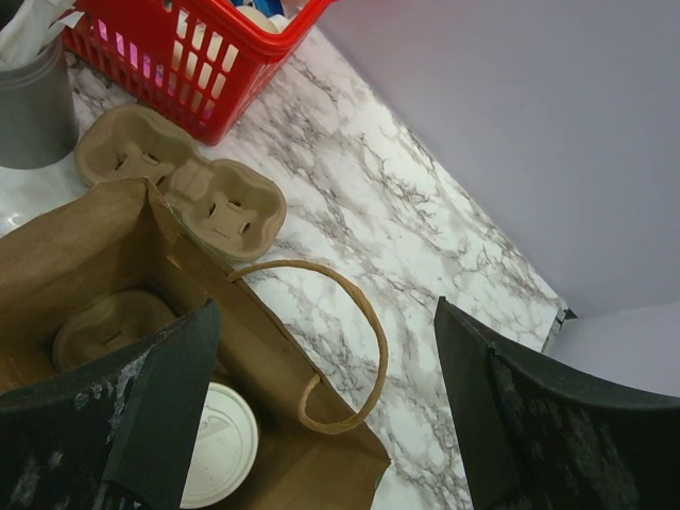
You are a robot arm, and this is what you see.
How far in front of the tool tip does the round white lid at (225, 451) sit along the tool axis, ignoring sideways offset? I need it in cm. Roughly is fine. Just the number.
1
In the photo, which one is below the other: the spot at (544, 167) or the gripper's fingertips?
the gripper's fingertips
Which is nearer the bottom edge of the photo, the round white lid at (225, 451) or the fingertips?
the round white lid at (225, 451)
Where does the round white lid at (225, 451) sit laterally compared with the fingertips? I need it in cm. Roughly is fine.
8 to the left
